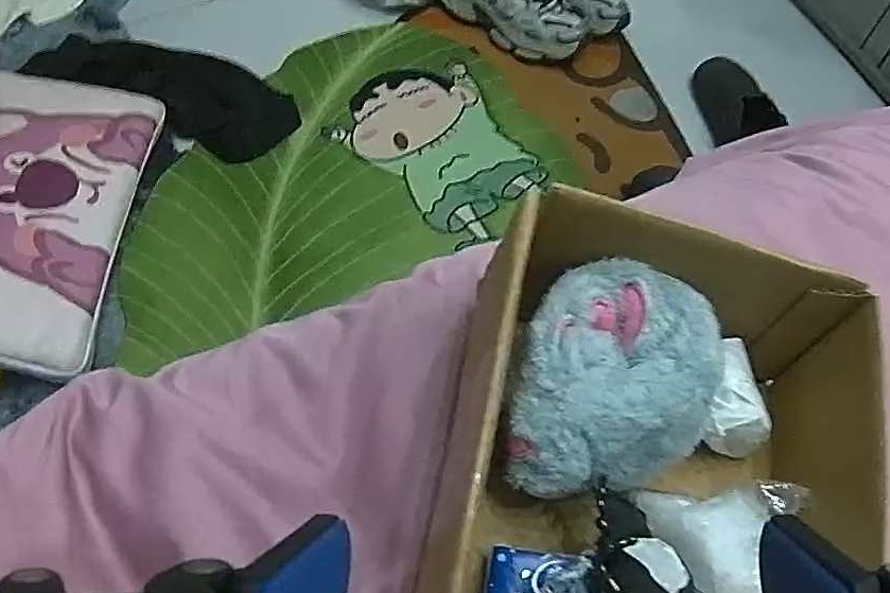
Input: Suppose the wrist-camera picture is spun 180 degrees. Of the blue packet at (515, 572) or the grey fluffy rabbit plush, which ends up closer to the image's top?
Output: the blue packet
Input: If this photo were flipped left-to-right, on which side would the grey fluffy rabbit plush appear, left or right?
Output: left
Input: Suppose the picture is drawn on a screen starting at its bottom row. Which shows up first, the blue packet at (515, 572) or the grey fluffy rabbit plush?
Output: the blue packet
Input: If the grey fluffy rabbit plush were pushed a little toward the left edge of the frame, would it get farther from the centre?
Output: no
